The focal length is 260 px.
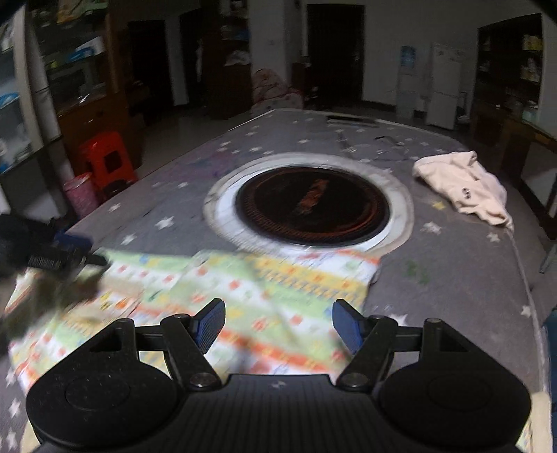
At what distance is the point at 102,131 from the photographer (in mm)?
1676

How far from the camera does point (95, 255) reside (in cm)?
24.6

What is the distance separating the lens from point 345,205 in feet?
1.202

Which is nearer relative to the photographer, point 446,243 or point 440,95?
point 446,243

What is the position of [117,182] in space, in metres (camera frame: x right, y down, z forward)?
(-1.205, -0.441, 1.629)

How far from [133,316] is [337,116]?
80.8 centimetres

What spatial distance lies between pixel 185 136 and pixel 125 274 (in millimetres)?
3228

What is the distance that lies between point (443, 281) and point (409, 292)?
1.98 inches

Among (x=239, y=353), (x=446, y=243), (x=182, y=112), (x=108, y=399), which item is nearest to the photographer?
(x=108, y=399)

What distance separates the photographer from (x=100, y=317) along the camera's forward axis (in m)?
0.202

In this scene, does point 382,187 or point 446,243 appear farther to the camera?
point 382,187

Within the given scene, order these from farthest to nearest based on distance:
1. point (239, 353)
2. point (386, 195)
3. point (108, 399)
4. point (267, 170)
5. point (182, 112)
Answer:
point (182, 112), point (267, 170), point (386, 195), point (239, 353), point (108, 399)

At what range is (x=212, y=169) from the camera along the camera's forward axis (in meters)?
0.474

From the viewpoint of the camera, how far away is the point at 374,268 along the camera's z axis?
248 mm

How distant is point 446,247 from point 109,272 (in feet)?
1.371

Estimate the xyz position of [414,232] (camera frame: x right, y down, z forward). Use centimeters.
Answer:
(17.9, -1.2, 30.8)

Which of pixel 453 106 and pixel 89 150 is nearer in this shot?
pixel 89 150

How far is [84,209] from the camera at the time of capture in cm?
142.0

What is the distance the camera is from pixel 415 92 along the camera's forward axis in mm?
3371

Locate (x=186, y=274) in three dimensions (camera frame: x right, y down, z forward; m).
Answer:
(-0.094, 0.034, 0.253)

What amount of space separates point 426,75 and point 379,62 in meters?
0.848

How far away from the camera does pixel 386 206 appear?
363 mm

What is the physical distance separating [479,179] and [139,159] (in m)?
2.698
